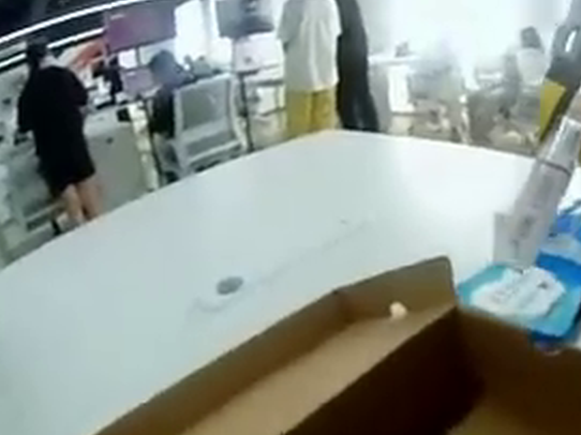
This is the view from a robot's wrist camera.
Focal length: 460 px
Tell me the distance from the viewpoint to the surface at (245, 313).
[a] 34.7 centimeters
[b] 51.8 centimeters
b
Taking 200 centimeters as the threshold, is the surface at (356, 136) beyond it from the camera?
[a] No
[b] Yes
a
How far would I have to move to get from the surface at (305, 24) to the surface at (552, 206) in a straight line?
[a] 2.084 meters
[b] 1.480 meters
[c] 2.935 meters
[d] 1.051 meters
c
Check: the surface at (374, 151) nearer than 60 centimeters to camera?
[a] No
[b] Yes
a
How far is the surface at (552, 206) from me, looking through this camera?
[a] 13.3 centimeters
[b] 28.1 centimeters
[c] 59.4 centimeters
b
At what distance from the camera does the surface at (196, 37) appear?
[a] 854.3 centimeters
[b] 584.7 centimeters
b
